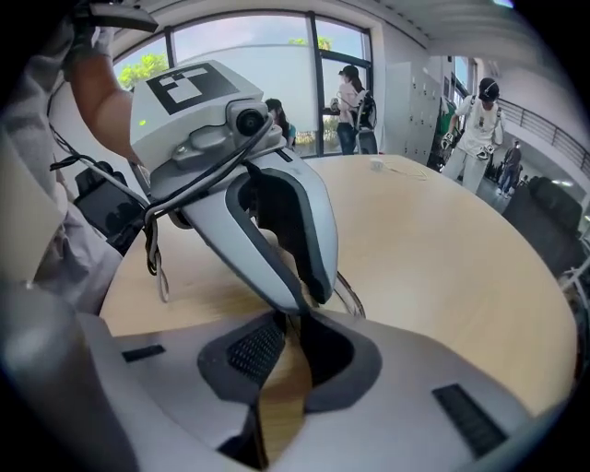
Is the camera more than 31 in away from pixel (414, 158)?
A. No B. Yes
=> B
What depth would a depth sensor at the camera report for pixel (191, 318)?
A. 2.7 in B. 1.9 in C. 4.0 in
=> C
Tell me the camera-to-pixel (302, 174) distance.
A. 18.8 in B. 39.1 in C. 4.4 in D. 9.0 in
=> C
